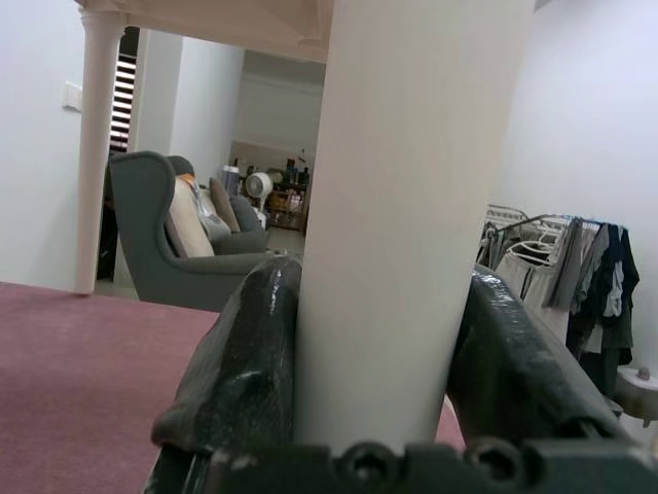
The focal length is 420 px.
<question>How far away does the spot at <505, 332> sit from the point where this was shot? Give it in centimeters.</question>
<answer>6.3 centimeters</answer>
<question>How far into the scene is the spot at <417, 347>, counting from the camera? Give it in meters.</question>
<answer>0.070 meters</answer>
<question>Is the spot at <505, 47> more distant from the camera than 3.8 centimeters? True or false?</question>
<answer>true</answer>
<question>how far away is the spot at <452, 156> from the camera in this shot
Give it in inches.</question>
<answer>2.5 inches</answer>
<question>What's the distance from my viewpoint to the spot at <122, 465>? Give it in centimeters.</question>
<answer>30.8 centimeters</answer>
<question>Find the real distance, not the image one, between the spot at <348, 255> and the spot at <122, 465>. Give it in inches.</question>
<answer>13.1 inches</answer>
